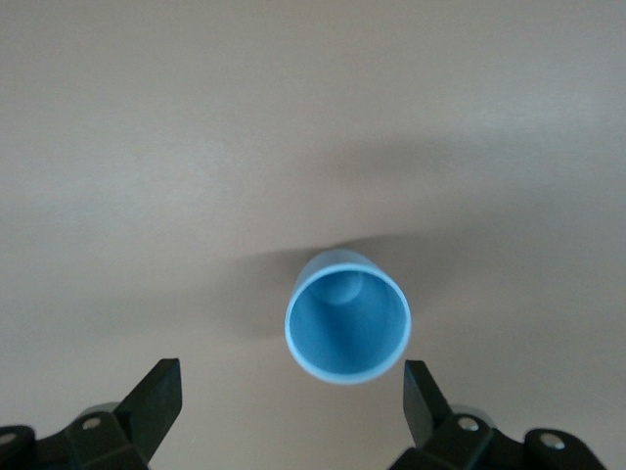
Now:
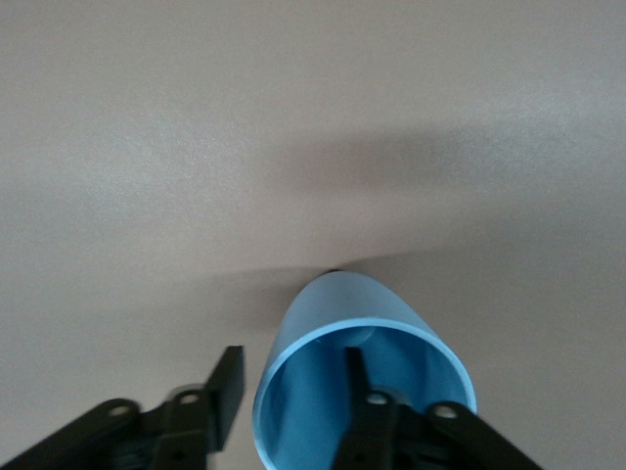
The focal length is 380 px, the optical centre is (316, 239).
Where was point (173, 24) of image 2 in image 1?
[219, 92]
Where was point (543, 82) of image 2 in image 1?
[465, 120]
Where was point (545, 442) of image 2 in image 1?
[484, 369]
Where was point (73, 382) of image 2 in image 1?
[153, 335]
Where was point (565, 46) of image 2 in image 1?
[478, 97]
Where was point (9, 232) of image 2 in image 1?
[111, 232]
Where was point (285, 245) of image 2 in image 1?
[296, 235]
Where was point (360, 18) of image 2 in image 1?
[342, 83]
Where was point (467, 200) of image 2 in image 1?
[419, 200]
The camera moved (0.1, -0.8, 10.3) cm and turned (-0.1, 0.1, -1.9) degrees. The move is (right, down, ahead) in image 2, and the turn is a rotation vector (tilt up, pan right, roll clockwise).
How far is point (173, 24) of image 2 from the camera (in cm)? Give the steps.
Match in image 1: (219, 92)
Lens distortion: small
Corrected for the turn = (219, 92) rotated by (0.1, -0.1, 1.9) degrees = (223, 88)
Shift in y = 88 − 24 = 64 px
Pixels from centre = 88 − 239 = -151 px
Depth = (focal length × move down − pixels from centre × move ahead) ÷ shift = (380 × (-0.8) − (-151) × 10.3) ÷ 64 = (-304 − (-1555.3)) ÷ 64 = 1251.3 ÷ 64 = 19.6 cm
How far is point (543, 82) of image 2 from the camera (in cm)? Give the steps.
Match in image 1: (465, 120)
Lens distortion: small
Corrected for the turn = (465, 120) rotated by (0.1, -0.1, 1.9) degrees = (468, 124)
Shift in x = 468 − 543 = -75 px
Pixels from centre = 468 − 316 = 152 px
Depth = (focal length × move right − pixels from centre × move ahead) ÷ shift = (380 × 0.1 − 152 × 10.3) ÷ (-75) = (38 − 1565.6) ÷ (-75) = -1527.6 ÷ (-75) = 20.4 cm
